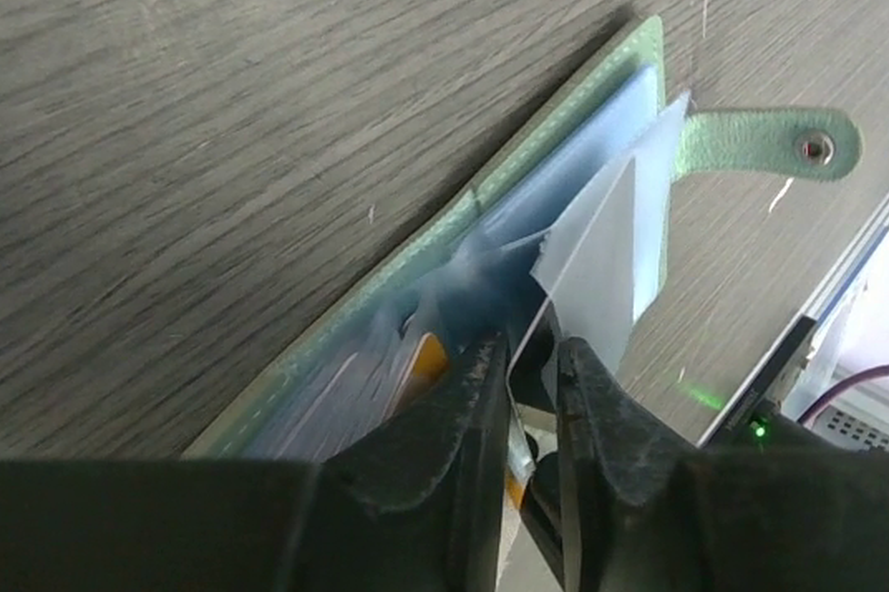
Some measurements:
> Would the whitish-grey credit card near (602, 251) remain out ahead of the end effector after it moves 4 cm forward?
no
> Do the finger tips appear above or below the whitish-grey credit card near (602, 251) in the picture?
below
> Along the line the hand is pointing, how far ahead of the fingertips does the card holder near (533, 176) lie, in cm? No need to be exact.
2
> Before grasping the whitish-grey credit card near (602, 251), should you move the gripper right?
yes
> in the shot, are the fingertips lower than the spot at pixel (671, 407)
no
